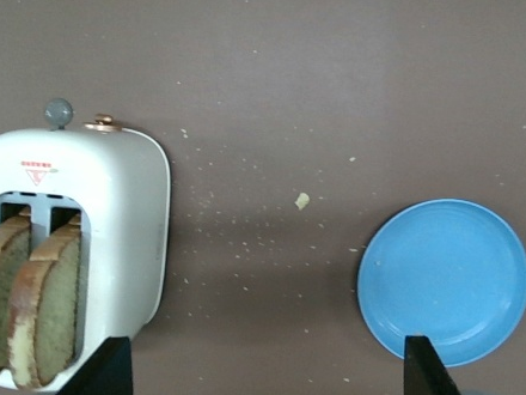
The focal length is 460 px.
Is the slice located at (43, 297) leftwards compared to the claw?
yep
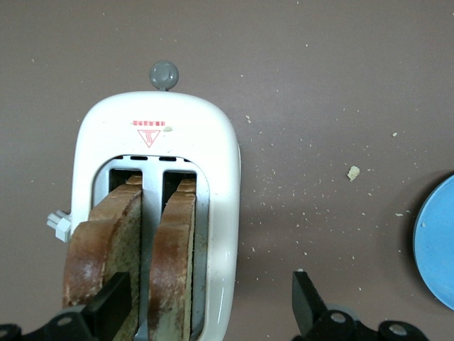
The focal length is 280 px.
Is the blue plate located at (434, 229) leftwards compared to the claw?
nope
